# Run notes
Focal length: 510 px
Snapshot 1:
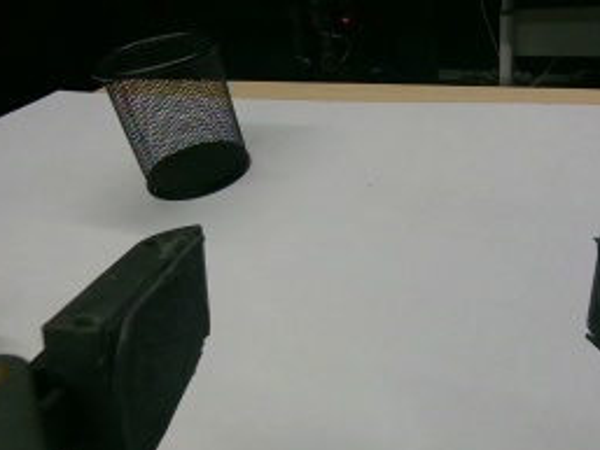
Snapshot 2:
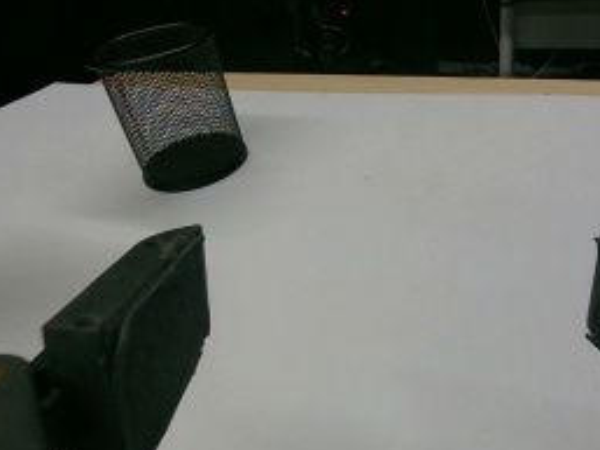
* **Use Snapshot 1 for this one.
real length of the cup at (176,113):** 124 millimeters
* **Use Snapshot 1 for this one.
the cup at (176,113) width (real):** 73 millimeters
